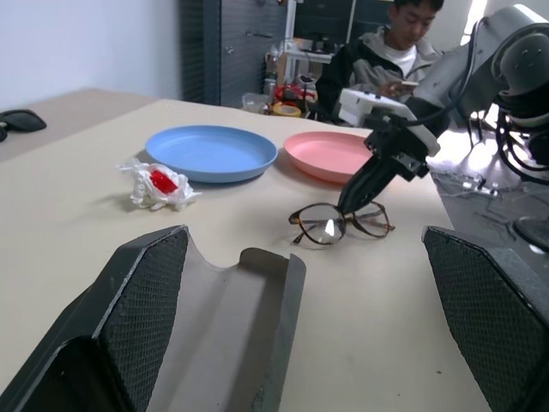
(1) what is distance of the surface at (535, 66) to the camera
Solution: approx. 299 millimetres
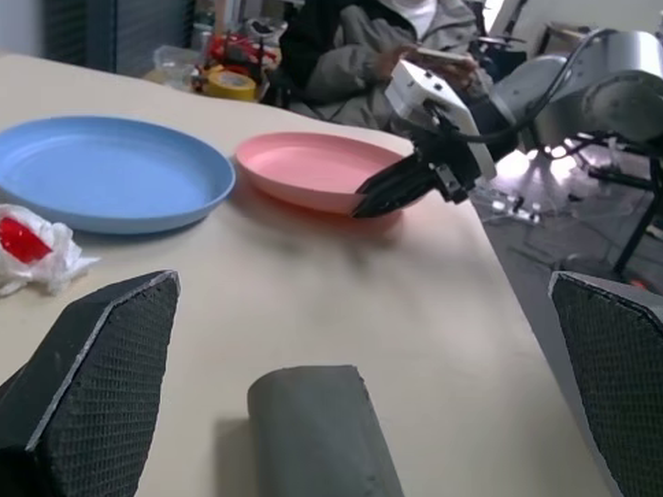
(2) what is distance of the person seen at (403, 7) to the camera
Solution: approx. 1291 millimetres
